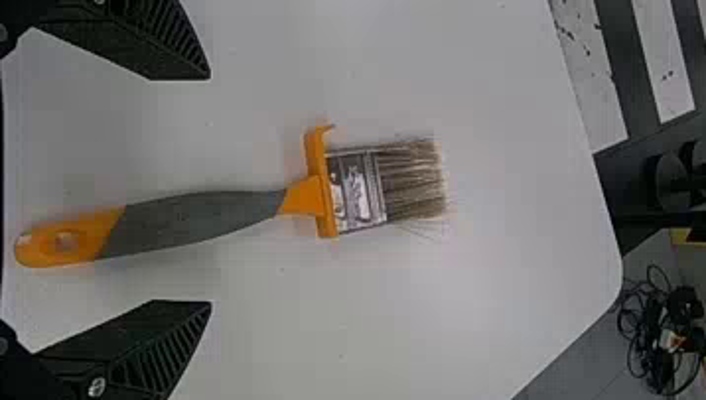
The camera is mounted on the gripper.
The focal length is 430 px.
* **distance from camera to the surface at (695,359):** 1.888 m
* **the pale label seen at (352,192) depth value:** 0.251 m
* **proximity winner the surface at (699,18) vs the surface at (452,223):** The surface at (452,223)
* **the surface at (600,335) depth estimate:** 1.682 m
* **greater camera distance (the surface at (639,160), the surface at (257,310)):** The surface at (639,160)
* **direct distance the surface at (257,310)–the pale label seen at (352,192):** 0.084 m
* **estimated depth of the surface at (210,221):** 0.212 m
